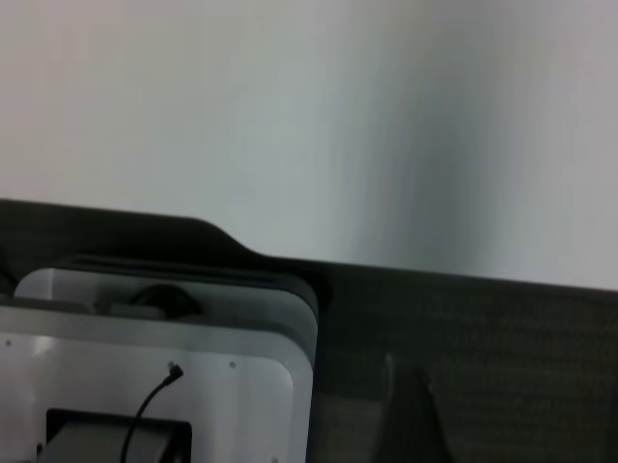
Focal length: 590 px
From where the picture was taken, point (478, 107) is about 42 centimeters away.
Measured from the camera, point (545, 328) is 121 centimeters away.
Point (261, 238) sits 44 centimeters from the camera.
The photo places point (515, 420) at a depth of 125 centimeters.
Point (386, 64) is at a depth of 41 centimeters.
